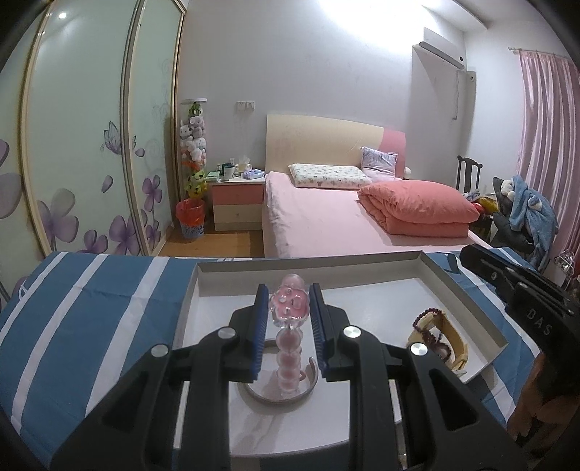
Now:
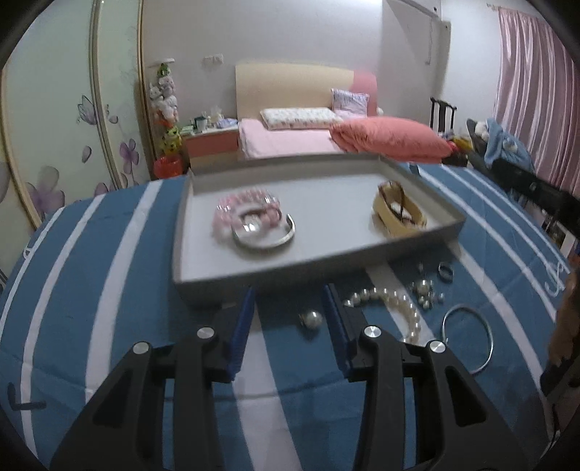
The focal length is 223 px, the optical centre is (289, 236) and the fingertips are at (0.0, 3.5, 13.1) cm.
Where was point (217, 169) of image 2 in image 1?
[229, 264]
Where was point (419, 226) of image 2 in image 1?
[458, 364]
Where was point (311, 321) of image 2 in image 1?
out of view
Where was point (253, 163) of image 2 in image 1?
[272, 265]
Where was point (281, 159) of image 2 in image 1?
[304, 261]
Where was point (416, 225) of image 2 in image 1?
[454, 363]
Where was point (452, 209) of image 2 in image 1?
[495, 331]
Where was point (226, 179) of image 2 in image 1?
[238, 279]
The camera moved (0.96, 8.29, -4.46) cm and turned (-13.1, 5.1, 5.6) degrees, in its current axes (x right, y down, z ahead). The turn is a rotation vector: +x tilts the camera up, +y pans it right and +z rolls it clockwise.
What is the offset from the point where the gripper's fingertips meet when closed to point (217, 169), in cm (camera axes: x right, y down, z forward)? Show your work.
In image 1: (229, 264)
Lens distortion: too large to triangulate
Depth by eye: about 29.9 cm
Right of the camera: about -10.4 cm
Down from the camera: about -9.6 cm
From the fingertips = (right, down, depth) - fingertips = (-10.4, -9.6, 29.9) - (0.0, 3.5, 13.1) = (-10.4, -13.1, 16.8) cm
Between the fingers? no
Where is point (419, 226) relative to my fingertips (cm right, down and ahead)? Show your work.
In image 1: (458, 364)
Lens distortion: too large to triangulate
Depth by eye: about 21.8 cm
Right of the camera: about 14.4 cm
Down from the camera: about -1.1 cm
From the fingertips = (right, down, depth) - fingertips = (14.4, -1.1, 21.8) - (0.0, 3.5, 13.1) = (14.4, -4.6, 8.7) cm
Between the fingers? no
